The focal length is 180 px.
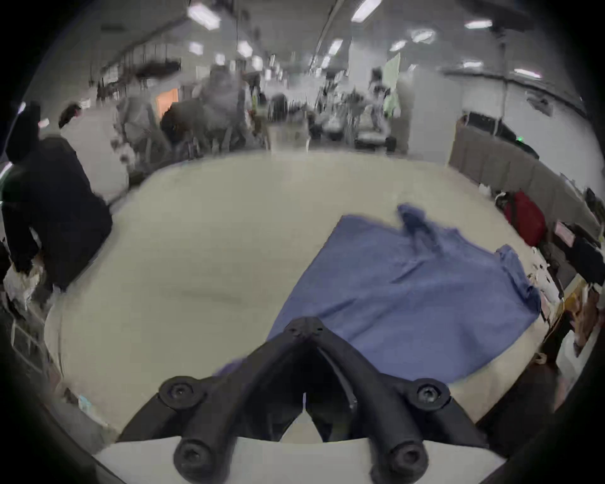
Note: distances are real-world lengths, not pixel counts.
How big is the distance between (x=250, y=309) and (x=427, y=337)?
259mm

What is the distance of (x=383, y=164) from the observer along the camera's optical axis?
0.747m

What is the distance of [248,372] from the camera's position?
5.9 centimetres

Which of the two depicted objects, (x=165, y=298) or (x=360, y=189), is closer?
(x=165, y=298)

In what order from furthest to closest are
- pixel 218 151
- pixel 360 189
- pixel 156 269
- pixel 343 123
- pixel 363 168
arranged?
pixel 343 123 > pixel 218 151 > pixel 363 168 > pixel 360 189 > pixel 156 269

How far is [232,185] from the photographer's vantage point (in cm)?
56.0

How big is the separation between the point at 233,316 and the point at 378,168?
29.61 inches

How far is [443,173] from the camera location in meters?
0.750

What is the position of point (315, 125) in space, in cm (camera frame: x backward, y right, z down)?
(-311.8, 24.9, -235.1)

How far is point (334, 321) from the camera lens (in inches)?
8.68

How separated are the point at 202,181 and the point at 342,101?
3387mm

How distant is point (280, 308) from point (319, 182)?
438 millimetres

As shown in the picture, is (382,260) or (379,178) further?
(379,178)

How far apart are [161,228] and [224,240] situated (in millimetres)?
225

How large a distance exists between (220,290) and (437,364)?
34.1 centimetres

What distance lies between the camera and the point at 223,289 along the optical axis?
0.855ft

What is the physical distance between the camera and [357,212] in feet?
1.400

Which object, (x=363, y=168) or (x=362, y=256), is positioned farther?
(x=363, y=168)

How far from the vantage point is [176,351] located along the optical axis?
17.7 centimetres

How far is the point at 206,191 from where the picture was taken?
53.7 centimetres

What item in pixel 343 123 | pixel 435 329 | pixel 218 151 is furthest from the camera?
pixel 343 123

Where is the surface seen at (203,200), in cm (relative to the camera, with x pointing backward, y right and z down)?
(-49.0, -30.8, -13.1)

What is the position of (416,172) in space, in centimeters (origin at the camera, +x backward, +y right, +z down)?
(-69.8, 53.6, -33.2)
